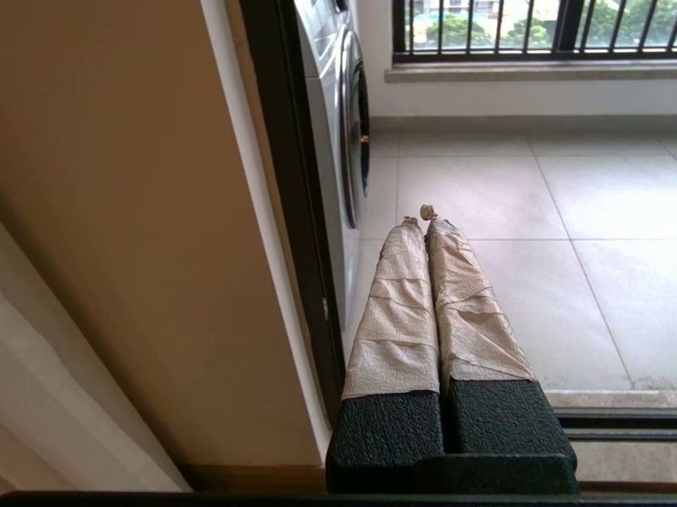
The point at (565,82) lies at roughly 217cm from the camera.
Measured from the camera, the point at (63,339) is 65cm away.
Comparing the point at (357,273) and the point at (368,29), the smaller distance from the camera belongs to the point at (357,273).
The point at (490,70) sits 220cm from the camera.
